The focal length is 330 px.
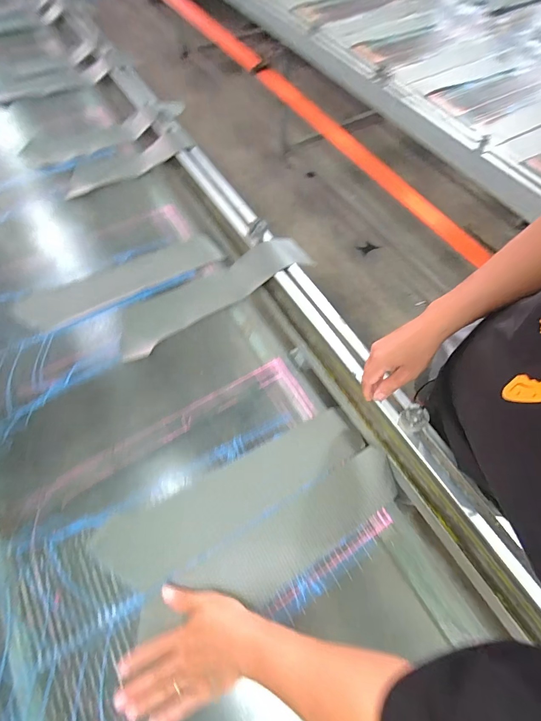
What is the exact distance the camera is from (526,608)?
0.45m

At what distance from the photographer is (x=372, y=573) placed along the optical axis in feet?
1.58

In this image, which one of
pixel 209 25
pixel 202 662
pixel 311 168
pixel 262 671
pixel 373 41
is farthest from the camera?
pixel 311 168

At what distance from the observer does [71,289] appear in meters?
0.69

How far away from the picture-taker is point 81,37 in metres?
1.11

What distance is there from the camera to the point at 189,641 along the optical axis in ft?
1.38

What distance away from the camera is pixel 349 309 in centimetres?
166.7

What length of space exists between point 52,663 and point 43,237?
81.1cm

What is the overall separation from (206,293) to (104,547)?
477 millimetres

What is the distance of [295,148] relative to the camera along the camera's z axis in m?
2.22

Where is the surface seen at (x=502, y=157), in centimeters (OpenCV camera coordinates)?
(66.3, -58.0, 93.7)

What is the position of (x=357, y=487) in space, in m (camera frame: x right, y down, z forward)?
(0.140, 0.204, 0.526)

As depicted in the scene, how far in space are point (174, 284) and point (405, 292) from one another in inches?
54.53

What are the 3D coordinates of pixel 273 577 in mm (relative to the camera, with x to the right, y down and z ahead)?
(5, 311, 470)

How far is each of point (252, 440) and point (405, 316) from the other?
1.39m

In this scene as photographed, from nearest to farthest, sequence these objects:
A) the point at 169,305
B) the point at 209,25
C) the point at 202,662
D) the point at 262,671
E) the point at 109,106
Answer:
the point at 262,671, the point at 202,662, the point at 169,305, the point at 109,106, the point at 209,25

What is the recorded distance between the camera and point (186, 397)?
0.59m

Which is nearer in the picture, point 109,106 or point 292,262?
point 292,262

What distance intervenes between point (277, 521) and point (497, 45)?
198.6 cm

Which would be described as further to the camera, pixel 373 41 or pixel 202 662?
pixel 373 41

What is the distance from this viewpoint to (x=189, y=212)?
2.602 feet

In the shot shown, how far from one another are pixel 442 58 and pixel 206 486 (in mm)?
1729

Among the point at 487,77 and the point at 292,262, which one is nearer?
the point at 292,262
